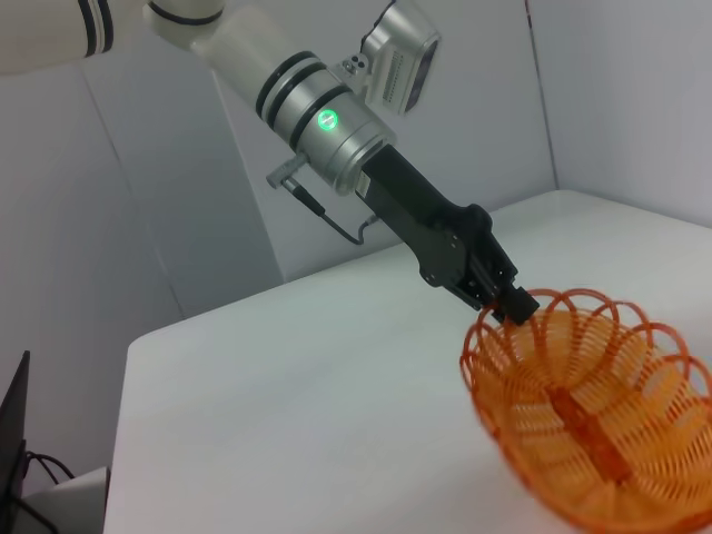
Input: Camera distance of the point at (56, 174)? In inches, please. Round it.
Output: 44 inches
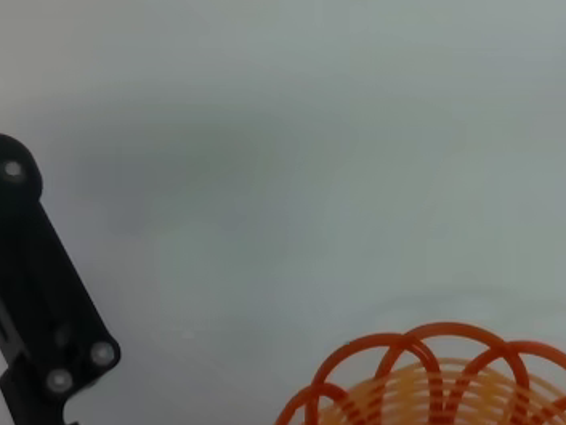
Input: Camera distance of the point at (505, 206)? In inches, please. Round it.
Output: 14 inches
